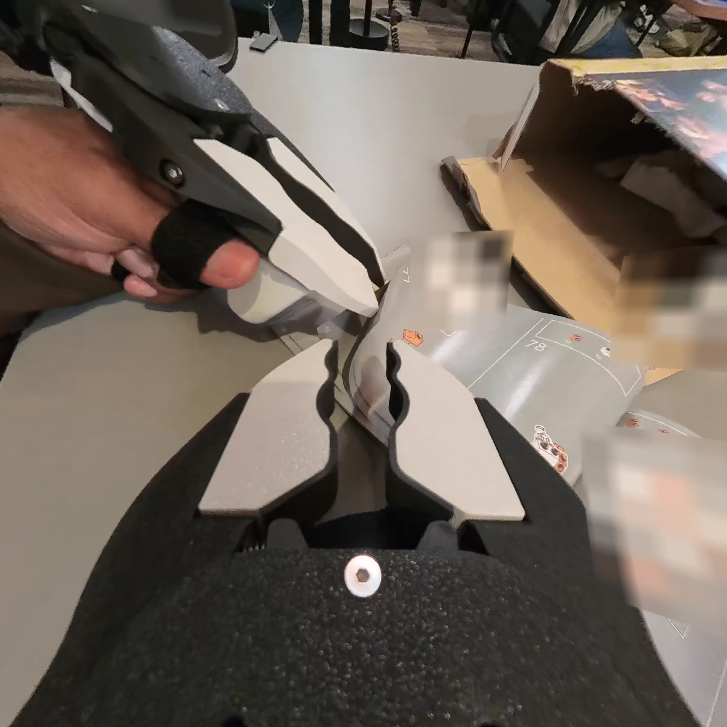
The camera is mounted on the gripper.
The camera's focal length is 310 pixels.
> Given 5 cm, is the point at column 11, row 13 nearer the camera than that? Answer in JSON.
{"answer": false}
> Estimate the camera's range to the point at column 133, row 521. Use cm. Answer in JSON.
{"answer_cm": 6.0}
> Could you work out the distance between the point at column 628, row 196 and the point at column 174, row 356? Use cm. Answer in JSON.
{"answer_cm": 43.3}
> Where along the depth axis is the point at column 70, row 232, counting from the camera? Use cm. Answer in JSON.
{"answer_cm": 12.3}
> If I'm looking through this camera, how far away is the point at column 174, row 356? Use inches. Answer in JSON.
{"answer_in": 7.0}
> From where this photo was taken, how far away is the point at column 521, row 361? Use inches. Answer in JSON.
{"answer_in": 6.6}
